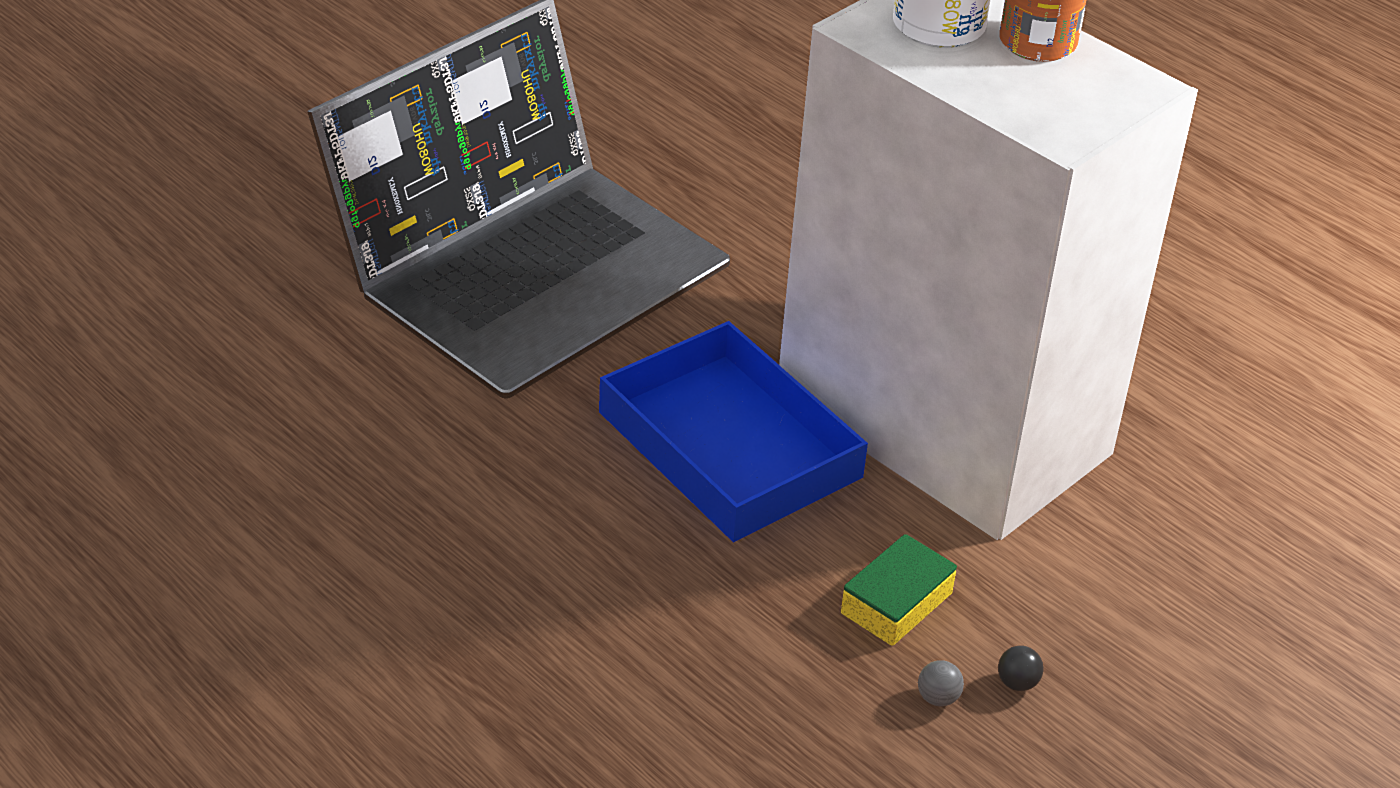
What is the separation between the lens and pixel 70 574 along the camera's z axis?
2.218 metres

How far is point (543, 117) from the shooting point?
2.675 m

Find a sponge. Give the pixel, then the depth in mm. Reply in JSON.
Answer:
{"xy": [898, 589], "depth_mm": 2207}

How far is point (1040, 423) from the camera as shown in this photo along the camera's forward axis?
224.6cm

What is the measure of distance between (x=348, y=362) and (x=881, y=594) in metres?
0.657

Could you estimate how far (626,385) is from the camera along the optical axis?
2431 millimetres

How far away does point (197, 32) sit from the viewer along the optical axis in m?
2.941

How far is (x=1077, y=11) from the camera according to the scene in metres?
2.116

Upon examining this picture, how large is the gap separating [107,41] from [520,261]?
2.295 feet

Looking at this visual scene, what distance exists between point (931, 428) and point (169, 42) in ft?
3.921

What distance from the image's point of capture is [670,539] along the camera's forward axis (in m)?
2.297

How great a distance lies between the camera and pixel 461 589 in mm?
2230

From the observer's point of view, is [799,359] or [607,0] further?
[607,0]

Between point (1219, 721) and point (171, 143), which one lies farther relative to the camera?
point (171, 143)

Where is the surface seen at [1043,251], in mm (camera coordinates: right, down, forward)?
(312, -130, 2085)

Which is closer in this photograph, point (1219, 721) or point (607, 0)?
point (1219, 721)

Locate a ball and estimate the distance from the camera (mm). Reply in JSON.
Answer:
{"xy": [940, 683], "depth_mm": 2122}

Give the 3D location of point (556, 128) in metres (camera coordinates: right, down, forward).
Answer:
(-0.168, -0.312, 2.693)

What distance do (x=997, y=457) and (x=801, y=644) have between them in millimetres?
272
